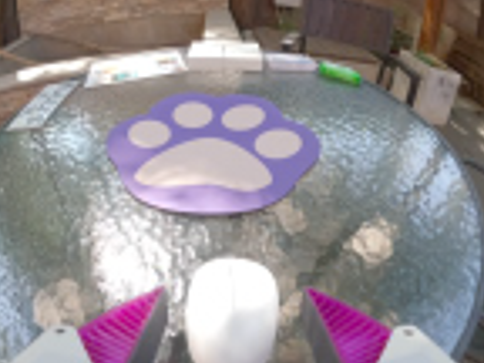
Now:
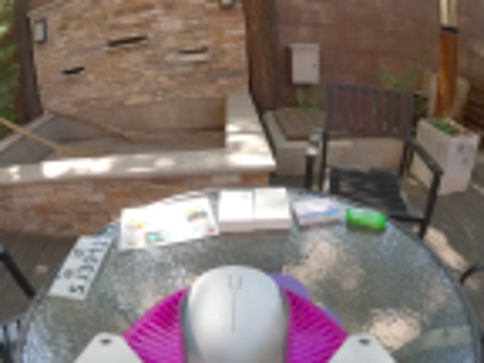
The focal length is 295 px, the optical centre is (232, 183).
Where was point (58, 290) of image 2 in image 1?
[17, 125]
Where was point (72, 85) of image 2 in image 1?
[51, 6]
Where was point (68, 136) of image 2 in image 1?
[45, 55]
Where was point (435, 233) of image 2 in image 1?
hidden
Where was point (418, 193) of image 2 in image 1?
hidden
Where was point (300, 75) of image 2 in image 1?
out of view
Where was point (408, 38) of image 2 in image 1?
out of view
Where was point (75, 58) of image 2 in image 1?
out of view
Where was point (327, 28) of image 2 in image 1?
out of view
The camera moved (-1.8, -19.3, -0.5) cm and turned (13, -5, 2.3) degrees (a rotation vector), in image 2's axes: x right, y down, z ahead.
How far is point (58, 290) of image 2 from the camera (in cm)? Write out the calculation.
Match in image 1: (17, 125)
Lens distortion: too large to triangulate
Depth by eye ≈ 45.8 cm
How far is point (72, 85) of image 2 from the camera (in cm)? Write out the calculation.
Match in image 1: (51, 6)
Lens distortion: too large to triangulate
Depth by eye ≈ 303.5 cm
